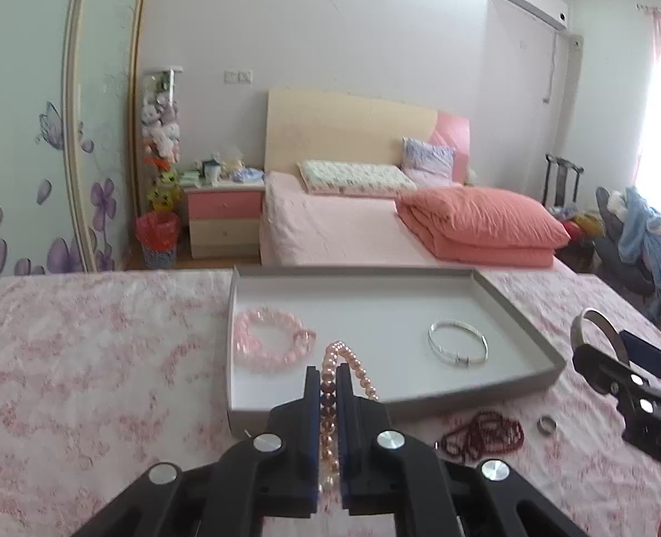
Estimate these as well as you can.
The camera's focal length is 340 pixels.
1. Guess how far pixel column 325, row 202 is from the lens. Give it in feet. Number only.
5.7
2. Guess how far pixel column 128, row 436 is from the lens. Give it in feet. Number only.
0.7
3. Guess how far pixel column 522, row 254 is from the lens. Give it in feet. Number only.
4.3
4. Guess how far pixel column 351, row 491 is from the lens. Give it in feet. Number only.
0.2
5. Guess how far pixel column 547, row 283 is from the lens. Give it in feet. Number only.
1.8
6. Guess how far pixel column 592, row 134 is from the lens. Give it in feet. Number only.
7.1
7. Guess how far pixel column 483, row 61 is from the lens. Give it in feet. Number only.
7.0
